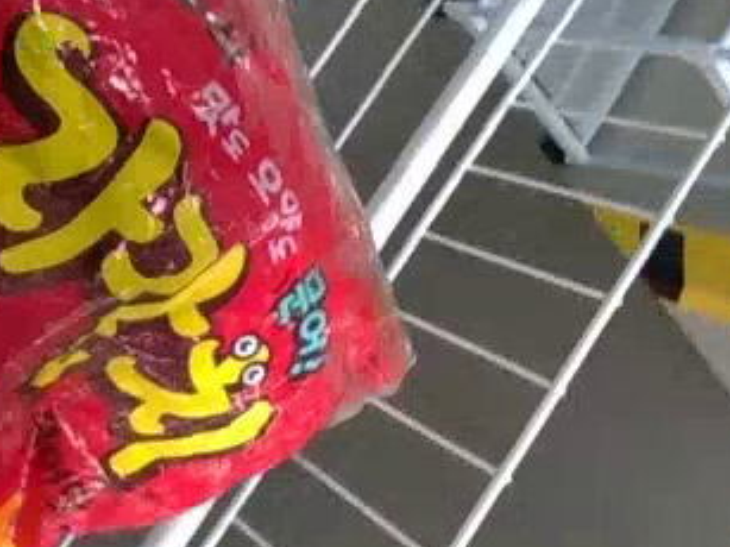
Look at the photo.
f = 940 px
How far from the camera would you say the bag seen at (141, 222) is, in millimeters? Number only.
183
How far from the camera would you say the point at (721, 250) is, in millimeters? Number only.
1443
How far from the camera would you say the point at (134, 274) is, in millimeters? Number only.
184
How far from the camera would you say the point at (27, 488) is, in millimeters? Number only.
208
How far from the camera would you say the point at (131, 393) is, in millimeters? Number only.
199
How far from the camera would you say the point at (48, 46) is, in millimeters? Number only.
176
